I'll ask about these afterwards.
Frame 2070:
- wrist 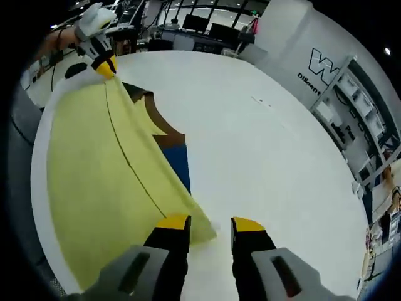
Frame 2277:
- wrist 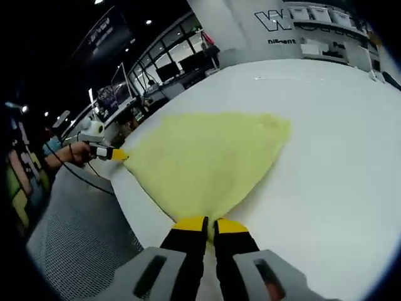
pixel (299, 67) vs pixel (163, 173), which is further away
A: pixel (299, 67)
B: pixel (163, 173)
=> A
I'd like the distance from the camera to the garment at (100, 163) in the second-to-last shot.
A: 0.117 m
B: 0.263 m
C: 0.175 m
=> A
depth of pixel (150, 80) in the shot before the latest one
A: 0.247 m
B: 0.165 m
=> A
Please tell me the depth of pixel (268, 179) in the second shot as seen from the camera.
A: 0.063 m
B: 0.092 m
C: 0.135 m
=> C
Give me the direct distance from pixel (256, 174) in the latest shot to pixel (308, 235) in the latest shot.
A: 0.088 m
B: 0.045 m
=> A
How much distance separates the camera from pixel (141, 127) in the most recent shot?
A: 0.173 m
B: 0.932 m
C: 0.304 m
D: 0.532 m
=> D
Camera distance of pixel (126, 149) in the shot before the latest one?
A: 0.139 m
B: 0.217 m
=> A
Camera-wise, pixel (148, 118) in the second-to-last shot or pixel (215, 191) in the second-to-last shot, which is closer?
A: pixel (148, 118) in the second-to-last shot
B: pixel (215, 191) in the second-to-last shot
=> B
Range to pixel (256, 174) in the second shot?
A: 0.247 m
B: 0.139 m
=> B
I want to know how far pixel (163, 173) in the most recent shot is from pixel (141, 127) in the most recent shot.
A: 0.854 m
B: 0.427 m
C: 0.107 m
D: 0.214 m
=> B
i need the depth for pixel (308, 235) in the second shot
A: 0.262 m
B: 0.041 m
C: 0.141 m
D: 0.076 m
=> D
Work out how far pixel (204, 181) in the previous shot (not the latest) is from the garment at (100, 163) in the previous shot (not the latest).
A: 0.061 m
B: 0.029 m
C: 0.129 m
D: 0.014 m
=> C
